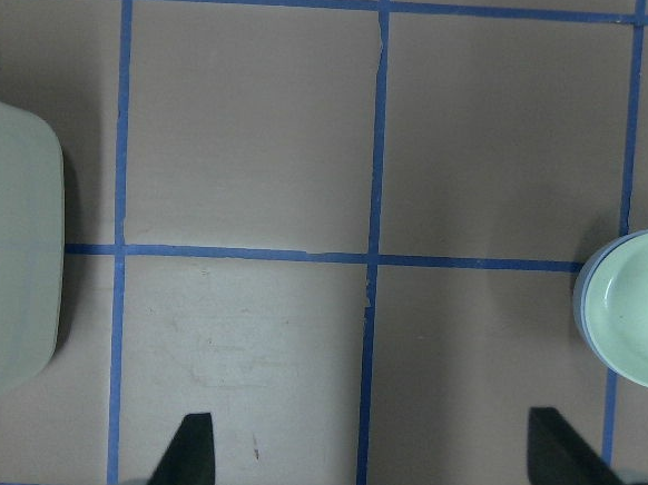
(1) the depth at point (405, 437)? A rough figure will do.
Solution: Point (405, 437) sits about 51 centimetres away.
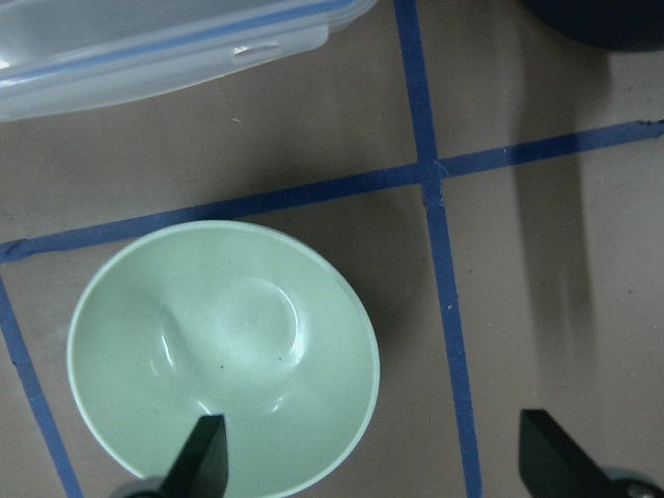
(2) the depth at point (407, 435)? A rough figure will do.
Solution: Point (407, 435) sits about 28 centimetres away.
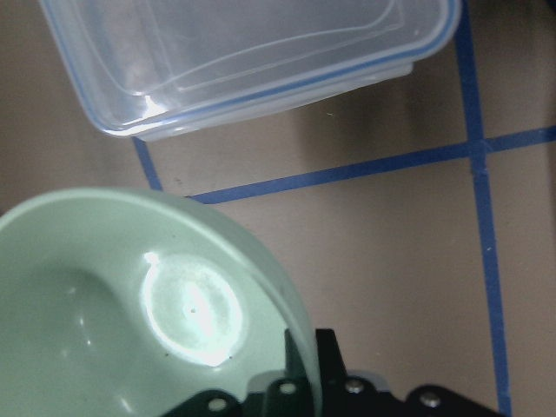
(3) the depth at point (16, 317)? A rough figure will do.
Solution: Point (16, 317) sits about 16 centimetres away.
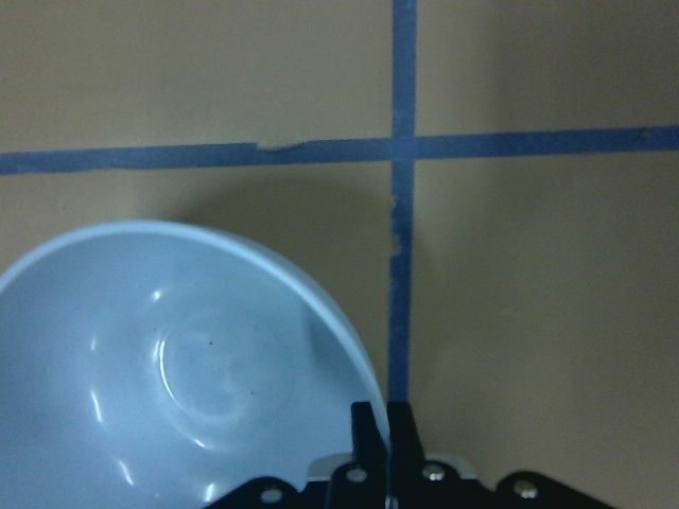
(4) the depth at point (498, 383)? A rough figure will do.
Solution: Point (498, 383) sits about 23 centimetres away.
